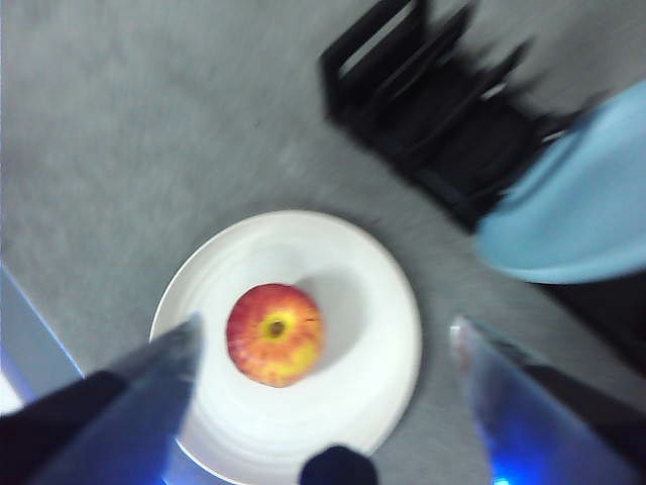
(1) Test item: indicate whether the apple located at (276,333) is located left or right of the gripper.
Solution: left
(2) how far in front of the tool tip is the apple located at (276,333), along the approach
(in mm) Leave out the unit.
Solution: 138
